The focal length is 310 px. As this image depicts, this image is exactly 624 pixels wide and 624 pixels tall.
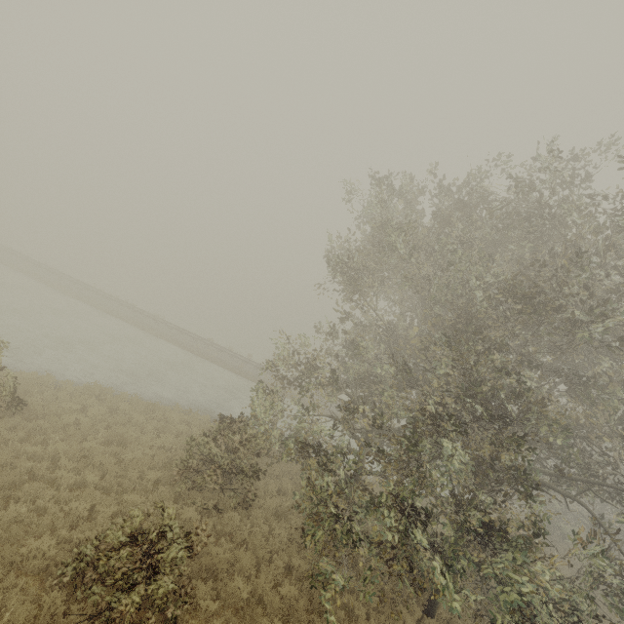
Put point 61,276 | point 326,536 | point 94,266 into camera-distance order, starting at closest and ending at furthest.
1. point 326,536
2. point 61,276
3. point 94,266

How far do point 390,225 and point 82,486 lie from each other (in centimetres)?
1282

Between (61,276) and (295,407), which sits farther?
(61,276)

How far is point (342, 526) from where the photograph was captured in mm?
9062

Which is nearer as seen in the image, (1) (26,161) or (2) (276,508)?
(2) (276,508)

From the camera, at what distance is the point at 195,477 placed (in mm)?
11883

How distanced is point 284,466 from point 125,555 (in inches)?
399

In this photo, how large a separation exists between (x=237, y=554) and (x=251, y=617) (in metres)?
1.89

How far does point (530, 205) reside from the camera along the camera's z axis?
8984mm

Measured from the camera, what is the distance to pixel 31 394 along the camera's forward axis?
40.9 feet

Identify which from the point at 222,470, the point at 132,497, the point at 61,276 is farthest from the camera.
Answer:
the point at 61,276

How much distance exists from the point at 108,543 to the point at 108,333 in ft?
74.7

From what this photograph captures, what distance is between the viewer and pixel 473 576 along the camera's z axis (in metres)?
9.85

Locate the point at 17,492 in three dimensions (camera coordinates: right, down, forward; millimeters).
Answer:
(-7791, 4778, 8242)

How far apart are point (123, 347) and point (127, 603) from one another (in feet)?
70.7

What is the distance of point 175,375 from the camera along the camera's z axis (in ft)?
74.9

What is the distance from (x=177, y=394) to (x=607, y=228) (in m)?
21.1

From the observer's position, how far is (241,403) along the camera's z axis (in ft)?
76.3

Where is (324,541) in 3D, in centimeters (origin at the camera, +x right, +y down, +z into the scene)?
(33, 624, 848)

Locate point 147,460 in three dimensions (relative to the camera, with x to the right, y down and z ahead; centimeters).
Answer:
(-606, 548, 1150)

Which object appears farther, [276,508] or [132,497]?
[276,508]

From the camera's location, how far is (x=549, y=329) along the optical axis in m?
7.78
